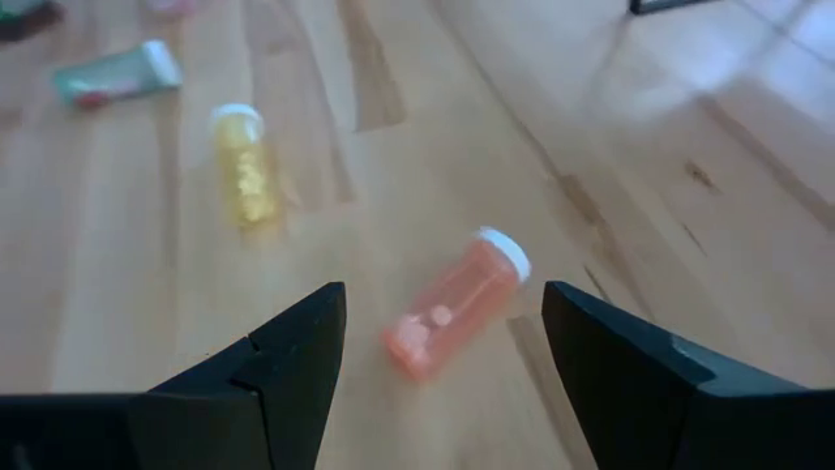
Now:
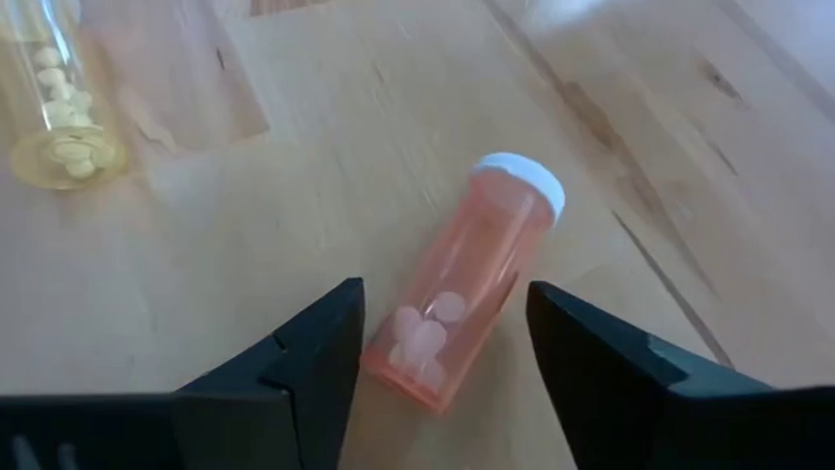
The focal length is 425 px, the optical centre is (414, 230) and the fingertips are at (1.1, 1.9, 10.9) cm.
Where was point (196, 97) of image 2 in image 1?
[318, 179]
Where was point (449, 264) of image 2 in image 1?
[444, 288]
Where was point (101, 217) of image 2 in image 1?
[259, 244]
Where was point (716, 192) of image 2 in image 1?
[676, 257]
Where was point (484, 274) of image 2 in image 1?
[468, 298]
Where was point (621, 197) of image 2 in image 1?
[594, 256]
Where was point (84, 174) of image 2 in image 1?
[253, 219]
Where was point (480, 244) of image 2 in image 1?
[470, 280]
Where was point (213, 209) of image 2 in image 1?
[318, 243]
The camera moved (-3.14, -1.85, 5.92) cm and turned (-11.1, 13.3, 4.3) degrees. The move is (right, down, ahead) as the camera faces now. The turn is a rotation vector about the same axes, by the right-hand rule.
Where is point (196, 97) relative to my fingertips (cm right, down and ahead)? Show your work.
Same point in image 1: (318, 179)
Lens distortion: small
With the camera's turn undone = (318, 179) rotated by (11.1, -13.3, -4.3) degrees = (192, 96)
Disparity in x = 192 − 196 = -4 px, too small to triangulate
Depth ≈ 11.8 cm
Right of the camera = (x − centre x) × depth ÷ focal length = (196 − 414) × 11.8 ÷ 425 = -6.1 cm
Down from the camera = (y − centre y) × depth ÷ focal length = (97 − 230) × 11.8 ÷ 425 = -3.7 cm
Offset = (right, down, depth) − fingertips = (-6.1, -3.7, 11.8) − (1.1, 1.9, 10.9) = (-7.2, -5.6, 0.9) cm
Between the fingers? no
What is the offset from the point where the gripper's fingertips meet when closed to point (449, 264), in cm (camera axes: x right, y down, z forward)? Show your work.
Same point in image 1: (444, 288)
Lens distortion: small
With the camera's turn undone = (444, 288) rotated by (11.1, -13.3, -4.3) degrees = (346, 206)
Disparity in x = 346 − 449 = -103 px
Pixels from centre = 346 − 414 = -68 px
Depth = (focal length × move right − pixels from centre × move ahead) ÷ disparity = (425 × (-3.14) − (-68) × 5.92) ÷ (-103) = (-1334.5 − (-402.56)) ÷ (-103) = -931.94 ÷ (-103) = 9.0 cm
Right of the camera = (x − centre x) × depth ÷ focal length = (449 − 414) × 9.0 ÷ 425 = 0.7 cm
Down from the camera = (y − centre y) × depth ÷ focal length = (264 − 230) × 9.0 ÷ 425 = 0.7 cm
Offset = (right, down, depth) − fingertips = (0.7, 0.7, 9.0) − (1.1, 1.9, 10.9) = (-0.4, -1.2, -1.9) cm
Between the fingers? maybe
